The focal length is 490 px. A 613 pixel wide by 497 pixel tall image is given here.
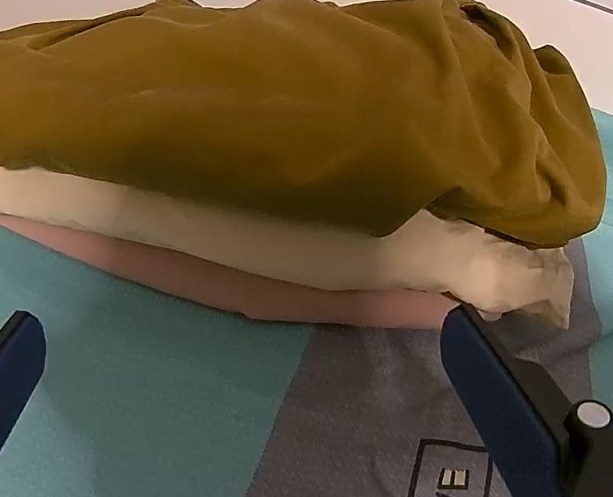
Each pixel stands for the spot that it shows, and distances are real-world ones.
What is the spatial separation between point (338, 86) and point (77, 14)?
432 mm

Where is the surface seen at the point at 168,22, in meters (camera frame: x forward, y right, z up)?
(0.273, -0.084, 0.140)

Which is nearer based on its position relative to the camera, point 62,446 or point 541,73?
point 62,446

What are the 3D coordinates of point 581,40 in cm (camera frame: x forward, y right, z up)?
(36.3, 25.4, 17.2)

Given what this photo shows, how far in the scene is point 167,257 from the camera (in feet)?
0.78

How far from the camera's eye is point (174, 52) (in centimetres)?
24.8

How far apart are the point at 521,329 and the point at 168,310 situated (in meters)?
0.19

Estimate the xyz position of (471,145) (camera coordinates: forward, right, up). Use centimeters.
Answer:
(19.6, 7.0, 4.1)

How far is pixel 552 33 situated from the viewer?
0.37 meters

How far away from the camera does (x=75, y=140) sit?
207 mm

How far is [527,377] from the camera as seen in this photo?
0.09 m

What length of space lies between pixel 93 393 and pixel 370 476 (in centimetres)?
12.6

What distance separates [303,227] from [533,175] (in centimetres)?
10.5

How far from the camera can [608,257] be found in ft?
1.00

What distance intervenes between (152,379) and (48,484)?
0.07 meters

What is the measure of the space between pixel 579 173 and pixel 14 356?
0.813ft

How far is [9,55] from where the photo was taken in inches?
9.32

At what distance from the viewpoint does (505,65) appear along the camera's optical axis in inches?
9.09

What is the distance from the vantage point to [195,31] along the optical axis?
260mm
